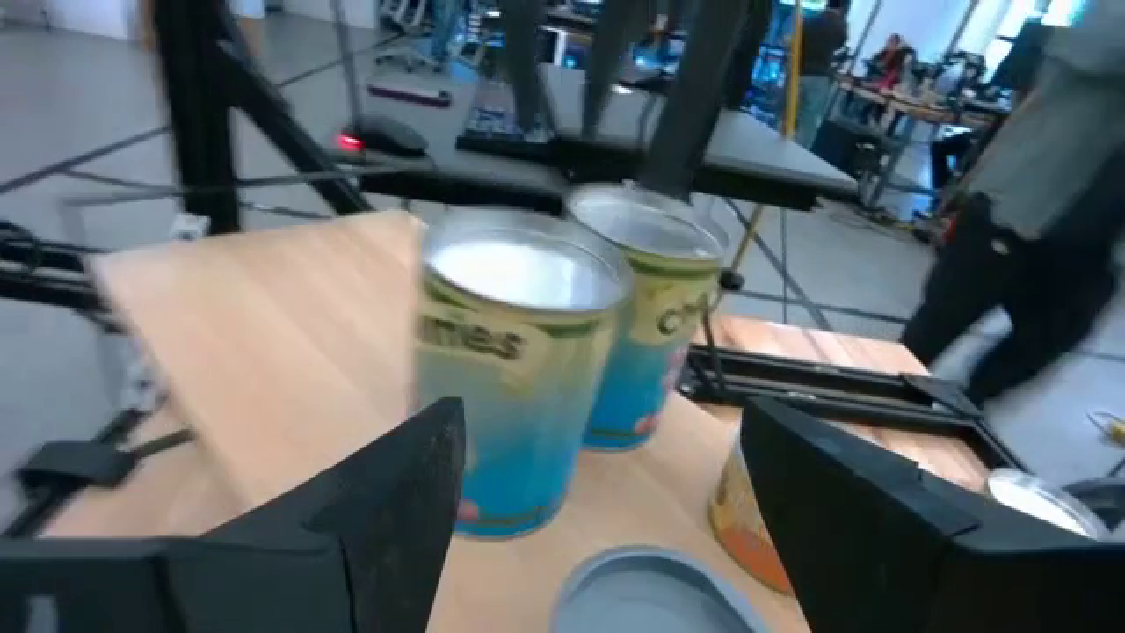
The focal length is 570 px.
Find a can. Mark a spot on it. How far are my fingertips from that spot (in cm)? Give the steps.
Where the fingertips would meet: at (612, 418), depth ~ 10.9 cm
Can: at (524, 278), depth ~ 16.4 cm
Ahead = object depth - fingertip depth = 16.4 - 10.9 = 5.5 cm
Right of the fingertips ~ -2.0 cm
Down from the fingertips ~ -3.1 cm
Distance = sqrt(ahead**2 + right**2 + down**2) = sqrt(5.5**2 + (-2.0)**2 + (-3.1)**2) = 6.6 cm
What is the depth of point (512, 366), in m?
0.16
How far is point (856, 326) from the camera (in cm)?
287.2
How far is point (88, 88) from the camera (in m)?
3.47
